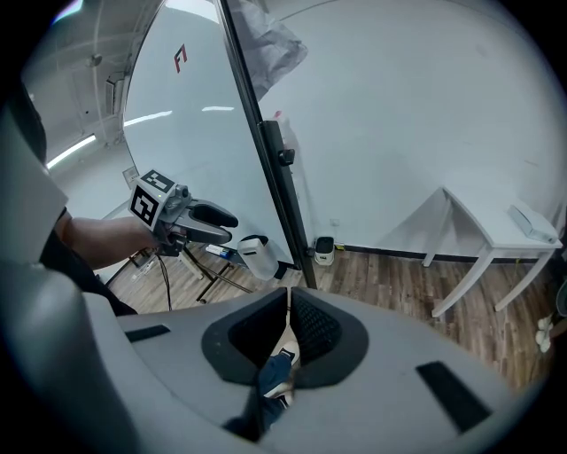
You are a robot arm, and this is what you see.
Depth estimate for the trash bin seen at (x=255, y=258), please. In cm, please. Roughly 29.5 centimetres.
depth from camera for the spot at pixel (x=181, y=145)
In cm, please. Roughly 27.4 centimetres.
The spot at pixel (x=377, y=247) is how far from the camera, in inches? Roughly 44.6 inches.
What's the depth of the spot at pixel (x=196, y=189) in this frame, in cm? Roughly 35.4 centimetres.
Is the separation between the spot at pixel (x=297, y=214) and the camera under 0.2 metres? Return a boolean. False
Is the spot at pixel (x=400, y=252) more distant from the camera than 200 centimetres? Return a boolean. False
